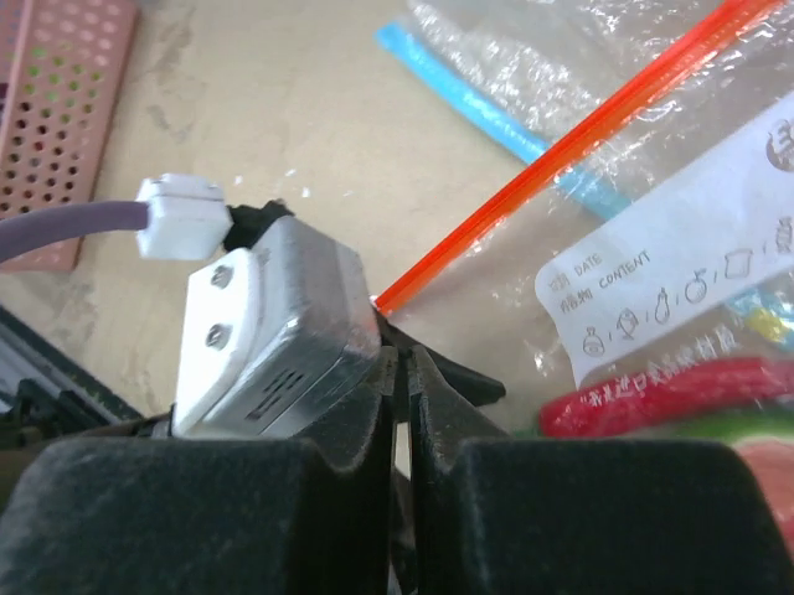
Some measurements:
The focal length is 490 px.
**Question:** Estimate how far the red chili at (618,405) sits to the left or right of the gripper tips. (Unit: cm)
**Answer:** Right: 9.7 cm.

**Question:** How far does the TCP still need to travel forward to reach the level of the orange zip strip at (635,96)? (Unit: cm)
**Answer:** About 13.1 cm.

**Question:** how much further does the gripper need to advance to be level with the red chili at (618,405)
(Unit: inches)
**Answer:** About 0.7 in.

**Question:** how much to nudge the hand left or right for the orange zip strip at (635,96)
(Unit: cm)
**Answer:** Right: 10.7 cm.

